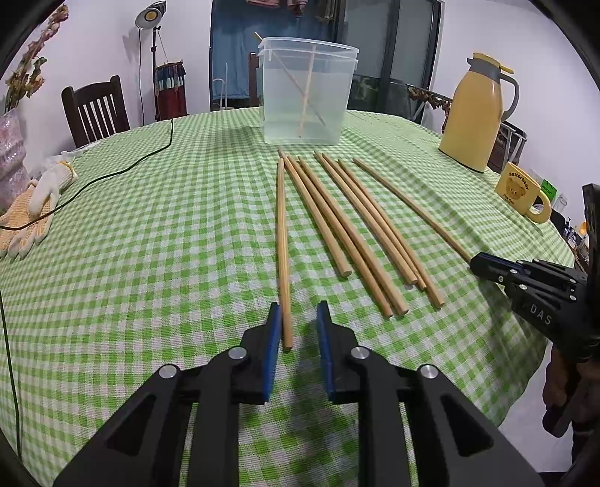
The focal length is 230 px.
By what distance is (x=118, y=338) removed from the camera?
10.2 centimetres

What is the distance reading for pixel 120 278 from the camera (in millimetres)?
133

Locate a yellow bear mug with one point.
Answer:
[523,191]

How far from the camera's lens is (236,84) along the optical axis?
2319 mm

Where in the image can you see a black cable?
(125, 170)

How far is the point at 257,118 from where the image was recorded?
0.47 metres

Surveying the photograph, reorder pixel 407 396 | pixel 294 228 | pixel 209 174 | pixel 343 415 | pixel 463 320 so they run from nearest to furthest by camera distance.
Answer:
1. pixel 407 396
2. pixel 343 415
3. pixel 463 320
4. pixel 294 228
5. pixel 209 174

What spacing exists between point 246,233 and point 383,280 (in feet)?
0.35

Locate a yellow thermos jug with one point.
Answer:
(476, 112)

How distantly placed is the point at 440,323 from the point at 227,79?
3.24m

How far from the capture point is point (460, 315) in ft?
0.44

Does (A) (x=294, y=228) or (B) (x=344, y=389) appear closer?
(B) (x=344, y=389)

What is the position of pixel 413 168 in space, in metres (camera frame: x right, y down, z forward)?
(0.186, -0.135, 0.320)

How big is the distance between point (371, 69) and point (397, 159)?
2.23 meters

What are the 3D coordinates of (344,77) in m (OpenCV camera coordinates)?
(0.071, -0.265, 0.269)

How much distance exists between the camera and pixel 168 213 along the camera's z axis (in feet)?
0.62

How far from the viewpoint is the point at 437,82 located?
173.6 cm

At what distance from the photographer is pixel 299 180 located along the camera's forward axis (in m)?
0.23

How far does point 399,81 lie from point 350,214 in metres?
2.64

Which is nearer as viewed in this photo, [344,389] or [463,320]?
[344,389]

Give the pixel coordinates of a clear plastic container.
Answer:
(306,92)
